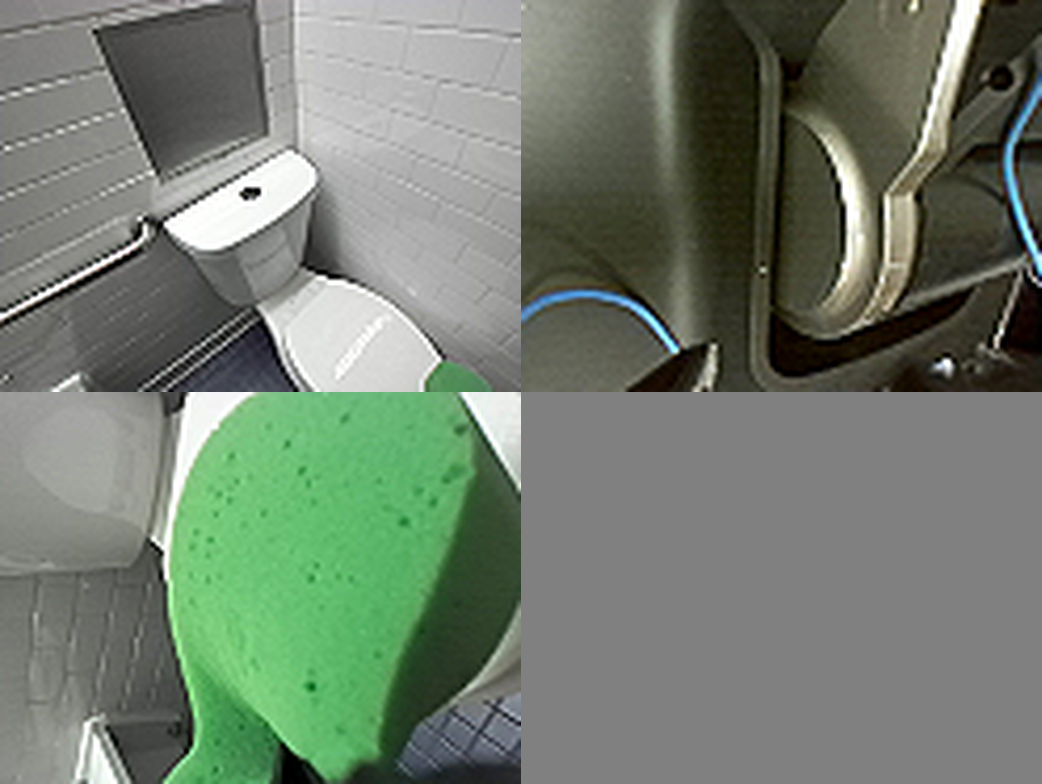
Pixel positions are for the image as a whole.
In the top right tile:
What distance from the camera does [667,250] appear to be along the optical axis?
214mm

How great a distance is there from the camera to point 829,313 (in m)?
0.193

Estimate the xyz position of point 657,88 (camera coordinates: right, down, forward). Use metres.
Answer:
(-0.059, -0.051, 0.203)

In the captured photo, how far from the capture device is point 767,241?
0.207m

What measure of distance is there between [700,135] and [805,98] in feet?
0.176

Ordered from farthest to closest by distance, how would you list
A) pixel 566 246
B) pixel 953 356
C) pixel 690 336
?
pixel 953 356 > pixel 690 336 > pixel 566 246

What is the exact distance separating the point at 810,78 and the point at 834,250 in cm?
7.8

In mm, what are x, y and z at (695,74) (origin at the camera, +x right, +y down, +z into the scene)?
(-41, -58, 203)

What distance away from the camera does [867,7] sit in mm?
166

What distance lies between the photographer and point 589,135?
0.620 ft

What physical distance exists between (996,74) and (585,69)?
16.4cm

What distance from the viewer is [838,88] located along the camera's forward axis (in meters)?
0.180

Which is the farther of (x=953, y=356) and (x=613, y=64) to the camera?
(x=953, y=356)

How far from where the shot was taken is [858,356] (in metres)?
0.273

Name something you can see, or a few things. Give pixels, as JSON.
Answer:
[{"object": "blue cable", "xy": [1010, 155]}]

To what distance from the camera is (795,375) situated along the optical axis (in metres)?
0.243

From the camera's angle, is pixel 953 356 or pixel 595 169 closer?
pixel 595 169

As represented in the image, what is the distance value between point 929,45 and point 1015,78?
1.20 inches
